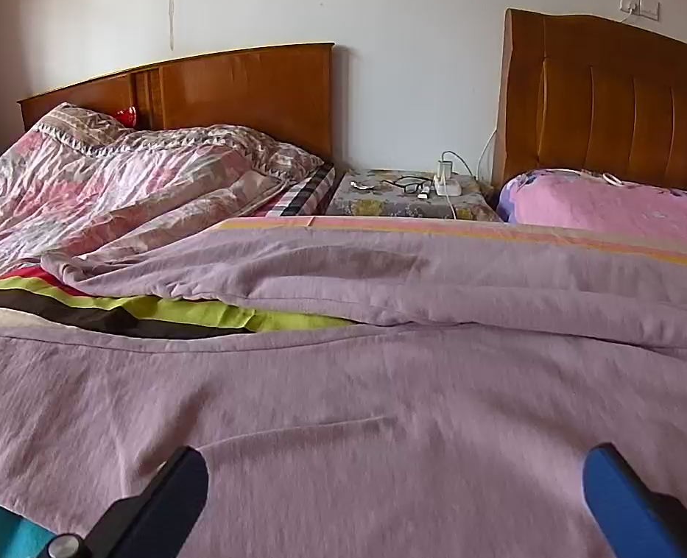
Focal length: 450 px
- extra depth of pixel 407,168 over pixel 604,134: 350 mm.
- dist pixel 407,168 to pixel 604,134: 754 mm.
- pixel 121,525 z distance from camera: 76 mm.
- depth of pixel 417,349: 375 mm.
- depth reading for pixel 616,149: 1370 mm.
